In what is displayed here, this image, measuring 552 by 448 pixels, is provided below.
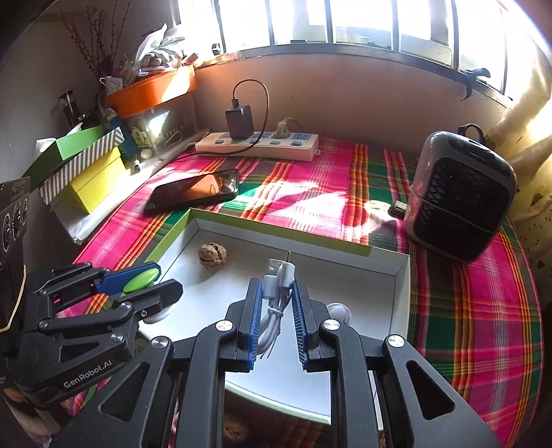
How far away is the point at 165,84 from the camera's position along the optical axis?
0.361 m

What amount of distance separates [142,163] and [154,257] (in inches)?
15.56

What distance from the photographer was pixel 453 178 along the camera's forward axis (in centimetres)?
13.8

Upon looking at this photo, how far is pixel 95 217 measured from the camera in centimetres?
33.1

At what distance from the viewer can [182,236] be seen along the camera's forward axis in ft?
0.760

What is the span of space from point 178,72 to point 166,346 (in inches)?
22.27

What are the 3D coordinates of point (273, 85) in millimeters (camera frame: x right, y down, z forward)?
(-2, -346, 417)

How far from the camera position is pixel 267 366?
0.478 ft

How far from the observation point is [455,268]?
179 mm

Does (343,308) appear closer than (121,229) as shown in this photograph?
Yes

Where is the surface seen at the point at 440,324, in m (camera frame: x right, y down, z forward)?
(0.159, 0.090, 0.143)

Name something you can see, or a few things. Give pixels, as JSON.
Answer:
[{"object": "bundled white cable", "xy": [276, 293]}]

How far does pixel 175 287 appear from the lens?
13.5 cm

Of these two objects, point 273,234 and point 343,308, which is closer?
point 343,308

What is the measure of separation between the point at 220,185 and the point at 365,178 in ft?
0.744

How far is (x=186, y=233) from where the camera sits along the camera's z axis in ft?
0.776

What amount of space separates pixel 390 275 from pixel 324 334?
0.146m

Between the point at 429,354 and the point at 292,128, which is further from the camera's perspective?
the point at 292,128
